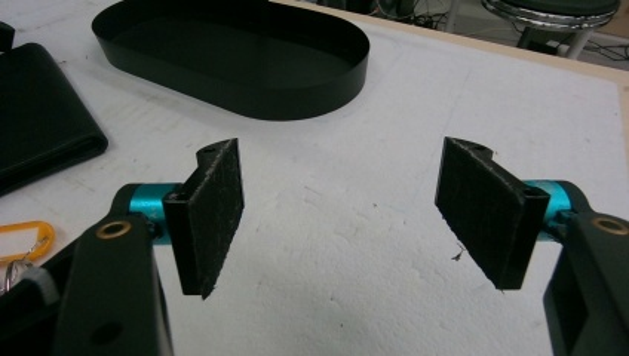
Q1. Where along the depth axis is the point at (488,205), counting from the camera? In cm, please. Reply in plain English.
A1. Along the camera's viewing axis, the point at (488,205) is 8.4 centimetres out.

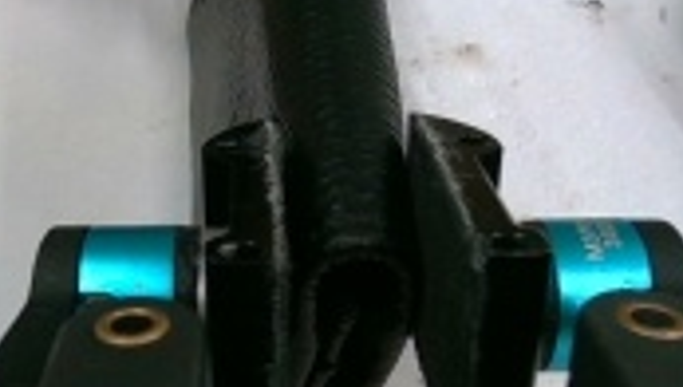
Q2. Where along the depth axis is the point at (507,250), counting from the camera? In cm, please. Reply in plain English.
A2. Along the camera's viewing axis, the point at (507,250) is 8.3 centimetres out.

